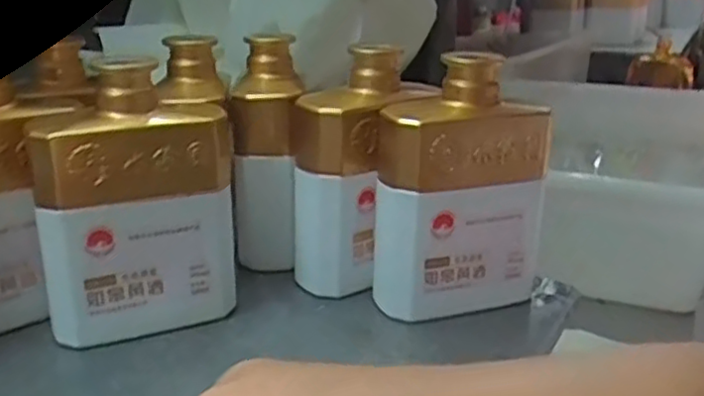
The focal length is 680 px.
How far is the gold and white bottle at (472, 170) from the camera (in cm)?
44.8
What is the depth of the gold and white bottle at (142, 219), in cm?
42.0
